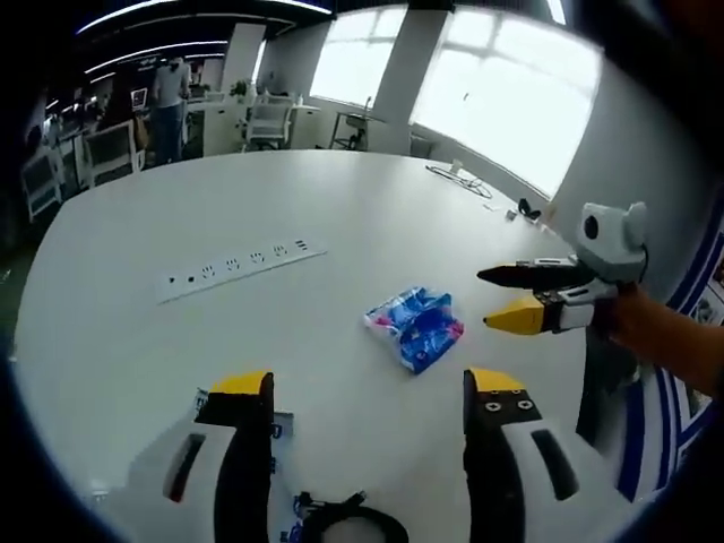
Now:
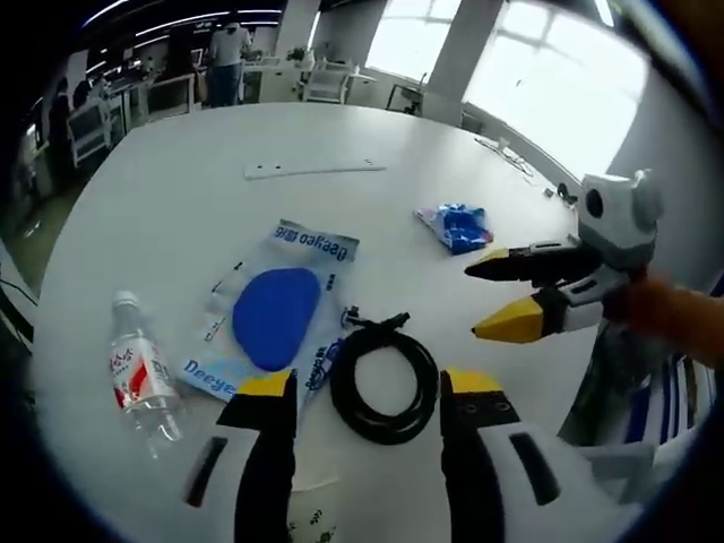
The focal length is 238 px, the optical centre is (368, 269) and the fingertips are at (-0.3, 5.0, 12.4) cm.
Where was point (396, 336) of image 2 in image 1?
[358, 509]
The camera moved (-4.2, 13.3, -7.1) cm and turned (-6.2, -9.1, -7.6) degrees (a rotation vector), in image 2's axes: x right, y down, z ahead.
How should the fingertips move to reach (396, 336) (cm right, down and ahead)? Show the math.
Same point in image 1: (358, 509)
Lens distortion: too large to triangulate
Depth by eye: about 22.3 cm
Right of the camera: about 2.7 cm
Down from the camera: about 6.5 cm
Offset = (right, down, depth) - fingertips = (2.7, 6.5, 22.3) - (-0.3, 5.0, 12.4) = (3.0, 1.5, 9.9) cm
Between the fingers? no
